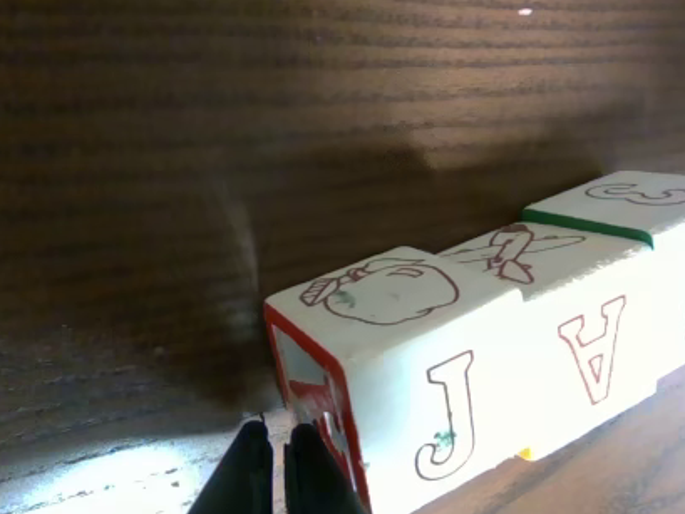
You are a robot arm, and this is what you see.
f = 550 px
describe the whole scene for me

three white toy blocks sit in a row on a wood-grain surface, with letters and outline drawings on their faces. the nearest one has a red-edged side, and dark gripper tips poke in from the bottom. bright light washes out part of the blocks and the lower left of the surface.

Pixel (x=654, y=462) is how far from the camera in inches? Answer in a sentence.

Seen from the camera, pixel (x=654, y=462) lies at a depth of 7.9 inches.

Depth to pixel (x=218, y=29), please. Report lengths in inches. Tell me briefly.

The camera depth at pixel (x=218, y=29) is 3.0 inches.

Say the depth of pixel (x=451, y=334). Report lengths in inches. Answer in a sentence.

From the viewpoint of this photo, pixel (x=451, y=334) is 3.0 inches away.

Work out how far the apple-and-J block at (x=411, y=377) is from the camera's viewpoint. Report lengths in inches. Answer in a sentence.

As far as I can tell, the apple-and-J block at (x=411, y=377) is 2.9 inches from the camera.

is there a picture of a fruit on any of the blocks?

yes, an apple

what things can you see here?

three toy blocks, a wooden surface, dark gripper tips

